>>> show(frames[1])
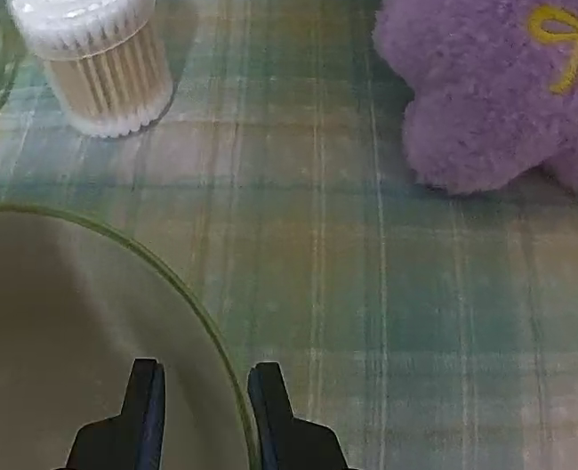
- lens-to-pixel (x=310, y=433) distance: 3.7 inches
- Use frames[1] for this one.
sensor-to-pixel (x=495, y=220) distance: 8.5 inches
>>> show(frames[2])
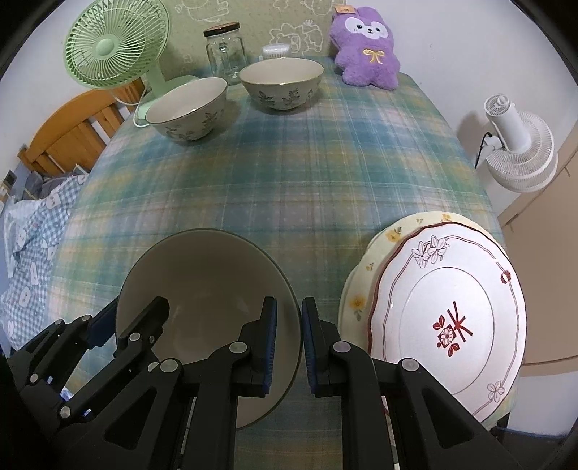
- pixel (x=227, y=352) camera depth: 2.9 inches
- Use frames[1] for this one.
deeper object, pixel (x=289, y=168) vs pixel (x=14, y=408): pixel (x=289, y=168)
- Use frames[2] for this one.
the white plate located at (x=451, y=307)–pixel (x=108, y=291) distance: 14.1 inches
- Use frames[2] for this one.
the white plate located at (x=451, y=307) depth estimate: 5.8 inches
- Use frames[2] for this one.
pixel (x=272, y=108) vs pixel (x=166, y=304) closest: pixel (x=166, y=304)
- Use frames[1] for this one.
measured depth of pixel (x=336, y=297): 7.9 inches
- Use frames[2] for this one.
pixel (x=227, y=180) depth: 9.8 inches
